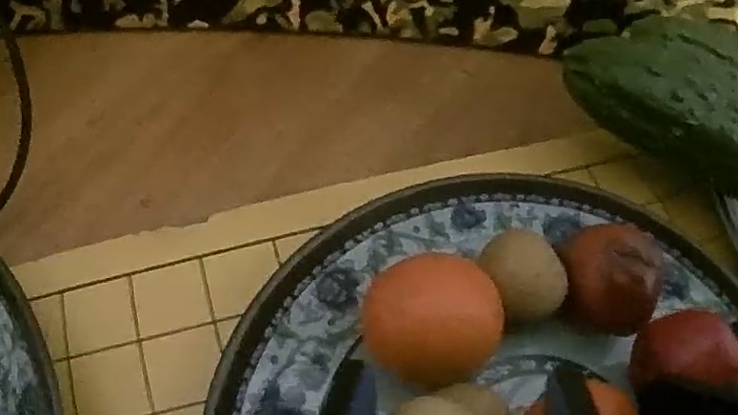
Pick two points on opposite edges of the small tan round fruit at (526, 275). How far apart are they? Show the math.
Physical span ≈ 2.6 cm
Opposite edges: (504, 231), (547, 317)
Apparent span = √((547 − 504)² + (317 − 231)²) = 96 px
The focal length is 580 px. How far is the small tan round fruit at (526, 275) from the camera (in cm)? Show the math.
Distance = focal length × physical span ÷ apparent span = 580 × 2.6 ÷ 96 = 15.7 cm
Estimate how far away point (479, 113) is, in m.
0.227
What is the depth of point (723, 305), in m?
0.176
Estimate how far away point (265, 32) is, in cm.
23.0
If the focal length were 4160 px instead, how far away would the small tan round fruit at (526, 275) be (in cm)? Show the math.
Distance = focal length × physical span ÷ apparent span = 4160 × 2.6 ÷ 96 = 112.7 cm
